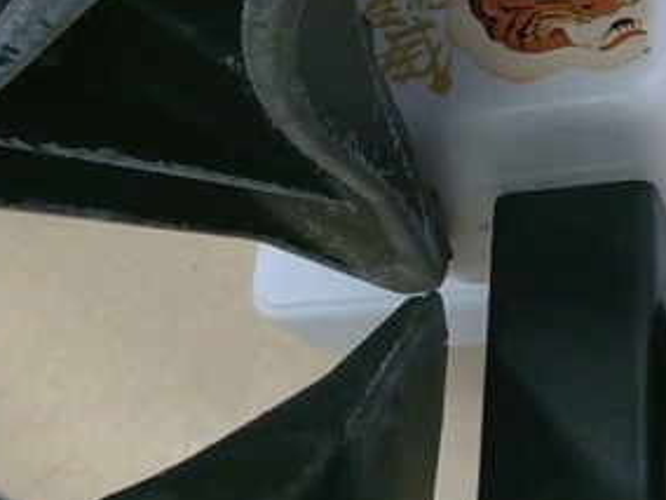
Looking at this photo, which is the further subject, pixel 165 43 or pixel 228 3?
pixel 165 43

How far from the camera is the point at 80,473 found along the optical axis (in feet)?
0.93

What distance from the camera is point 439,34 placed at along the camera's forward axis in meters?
0.15

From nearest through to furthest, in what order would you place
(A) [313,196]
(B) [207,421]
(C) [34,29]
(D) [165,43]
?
(C) [34,29] < (D) [165,43] < (A) [313,196] < (B) [207,421]

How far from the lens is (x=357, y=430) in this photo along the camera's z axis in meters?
0.10

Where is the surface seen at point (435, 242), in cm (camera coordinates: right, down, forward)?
(1.6, -0.1, 15.5)

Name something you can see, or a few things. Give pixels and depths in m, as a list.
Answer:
- black plug [582, 350]: 0.135 m
- cube [547, 48]: 0.138 m

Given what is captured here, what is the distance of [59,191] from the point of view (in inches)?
5.60

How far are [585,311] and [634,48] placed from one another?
0.04 meters

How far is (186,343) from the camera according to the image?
27.7 cm

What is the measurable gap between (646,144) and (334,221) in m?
0.05

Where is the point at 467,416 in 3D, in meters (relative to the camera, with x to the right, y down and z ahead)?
(0.031, 0.038, 0.237)

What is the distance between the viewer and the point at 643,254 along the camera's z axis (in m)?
0.14

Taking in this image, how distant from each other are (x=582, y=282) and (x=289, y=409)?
0.05 meters

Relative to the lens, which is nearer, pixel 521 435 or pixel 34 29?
pixel 34 29

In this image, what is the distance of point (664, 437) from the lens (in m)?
0.13

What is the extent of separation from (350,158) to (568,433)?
0.154ft

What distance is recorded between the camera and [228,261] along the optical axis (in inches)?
10.82
